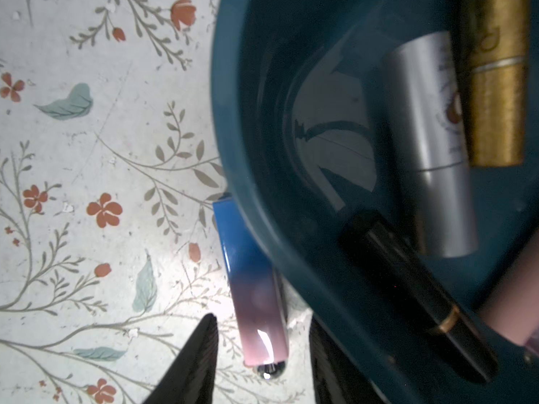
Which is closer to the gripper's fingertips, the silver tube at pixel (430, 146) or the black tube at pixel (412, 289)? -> the black tube
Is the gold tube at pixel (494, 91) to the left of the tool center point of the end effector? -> no
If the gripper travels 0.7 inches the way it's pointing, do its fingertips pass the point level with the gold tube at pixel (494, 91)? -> no
